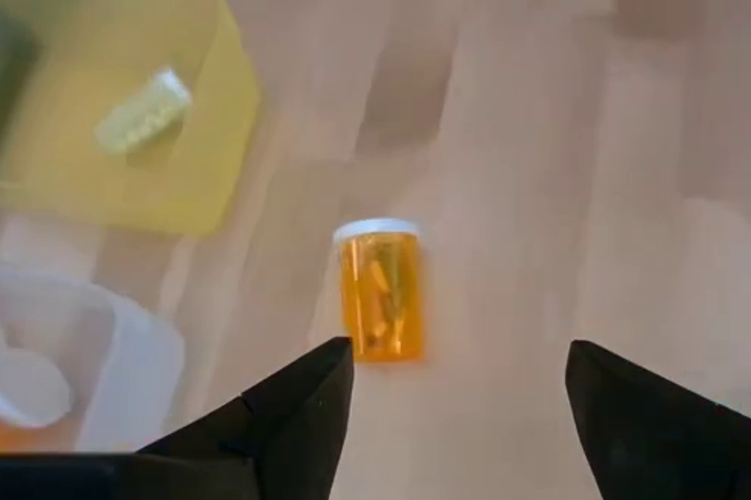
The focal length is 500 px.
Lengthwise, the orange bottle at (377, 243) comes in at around 0.07 metres.
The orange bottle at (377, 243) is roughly 0.04 metres across.
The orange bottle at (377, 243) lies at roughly 0.24 metres from the camera.
